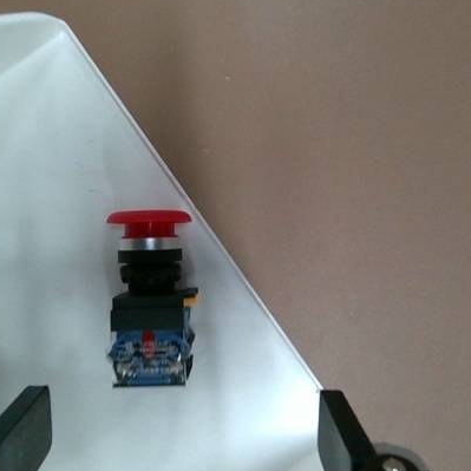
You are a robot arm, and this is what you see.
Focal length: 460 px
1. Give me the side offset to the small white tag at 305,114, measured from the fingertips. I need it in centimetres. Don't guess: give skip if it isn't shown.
skip
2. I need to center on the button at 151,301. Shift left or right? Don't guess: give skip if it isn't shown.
Left for the button at 151,301.
